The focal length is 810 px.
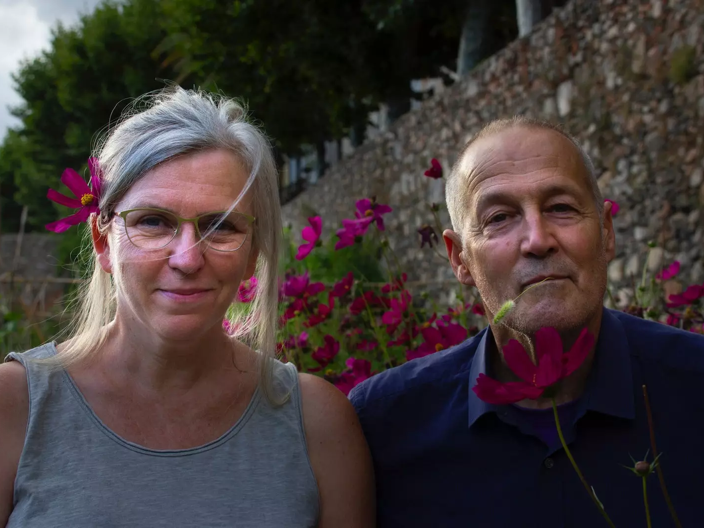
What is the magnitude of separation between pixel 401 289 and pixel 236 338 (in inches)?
34.5

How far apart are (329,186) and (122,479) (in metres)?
11.2

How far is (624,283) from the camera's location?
4.63 metres

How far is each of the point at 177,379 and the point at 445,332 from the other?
0.78m

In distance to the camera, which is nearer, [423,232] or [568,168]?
[568,168]

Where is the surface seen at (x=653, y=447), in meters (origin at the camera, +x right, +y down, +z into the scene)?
(0.38, 0.23, 1.02)

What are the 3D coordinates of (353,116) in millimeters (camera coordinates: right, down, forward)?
(28, -2685, 14799)

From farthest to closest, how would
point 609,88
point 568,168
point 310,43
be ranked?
point 310,43
point 609,88
point 568,168

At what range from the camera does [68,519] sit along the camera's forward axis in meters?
1.57

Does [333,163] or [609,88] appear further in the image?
[333,163]

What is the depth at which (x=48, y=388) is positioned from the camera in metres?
1.70

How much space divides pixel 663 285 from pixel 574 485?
99.6 inches

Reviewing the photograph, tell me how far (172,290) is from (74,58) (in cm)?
2572

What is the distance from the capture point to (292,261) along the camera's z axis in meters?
7.05

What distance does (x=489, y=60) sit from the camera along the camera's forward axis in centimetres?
720

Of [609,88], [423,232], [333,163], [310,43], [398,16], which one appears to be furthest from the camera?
[333,163]

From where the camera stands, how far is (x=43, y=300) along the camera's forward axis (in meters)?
5.35

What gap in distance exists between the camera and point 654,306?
2.86 metres

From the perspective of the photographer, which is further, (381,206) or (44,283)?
(44,283)

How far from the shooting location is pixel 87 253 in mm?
2143

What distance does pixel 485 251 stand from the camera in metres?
1.73

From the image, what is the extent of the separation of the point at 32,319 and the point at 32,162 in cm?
2566

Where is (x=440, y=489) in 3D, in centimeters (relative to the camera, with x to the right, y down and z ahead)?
(19, 48, 173)
